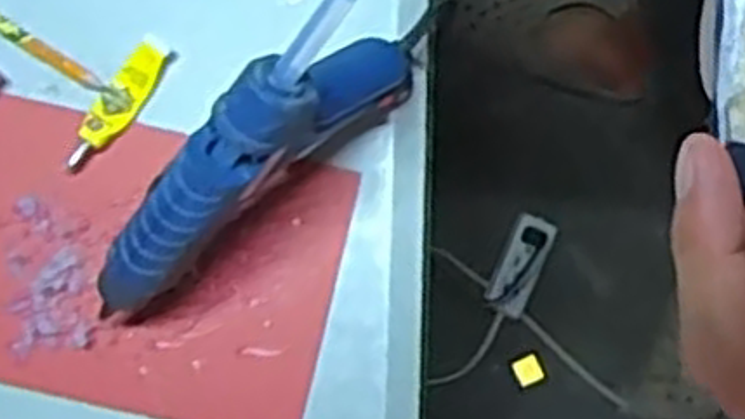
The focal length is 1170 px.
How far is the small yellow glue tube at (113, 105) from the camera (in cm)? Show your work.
Edges: (163, 45), (69, 170)
Actual span ≈ 8.0 cm
Span in the image = √((163 − 69)² + (170 − 45)²) = 156 px
Depth = focal length × actual span / span in the image = 1170 × 8.0 / 156 = 60.0 cm
